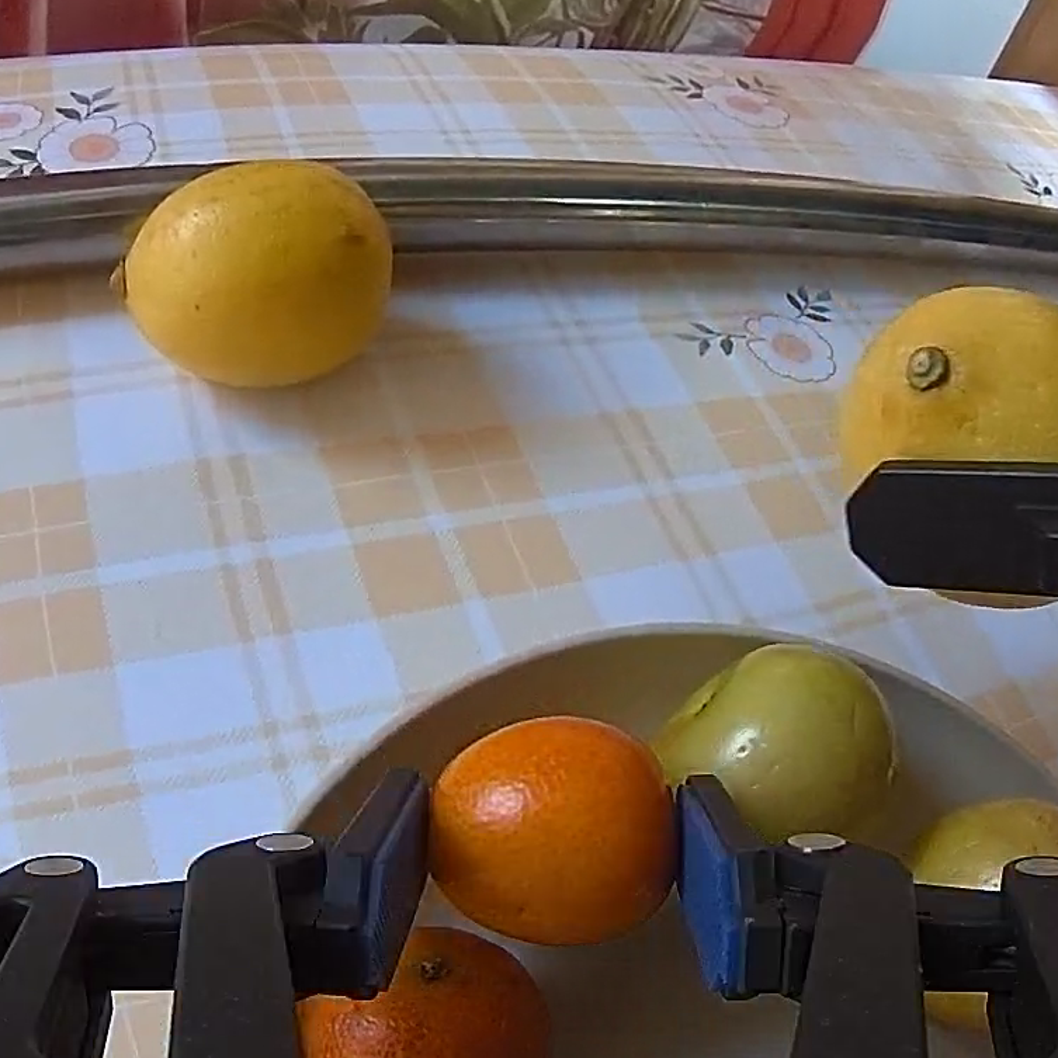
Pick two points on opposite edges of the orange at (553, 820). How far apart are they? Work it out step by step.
Physical size ≈ 3.1 cm
Endpoints: (553, 717), (553, 943)
Size in the image = 943 - 717 = 226 px
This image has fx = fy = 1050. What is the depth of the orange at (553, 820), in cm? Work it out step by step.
Depth = focal length · physical size / size in the image = 1050 · 3.1 / 226 = 14.4 cm
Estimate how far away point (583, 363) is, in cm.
28.8
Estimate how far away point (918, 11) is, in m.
0.759
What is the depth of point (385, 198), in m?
0.272
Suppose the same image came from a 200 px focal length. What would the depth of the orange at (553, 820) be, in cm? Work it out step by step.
Depth = focal length · physical size / size in the image = 200 · 3.1 / 226 = 2.7 cm
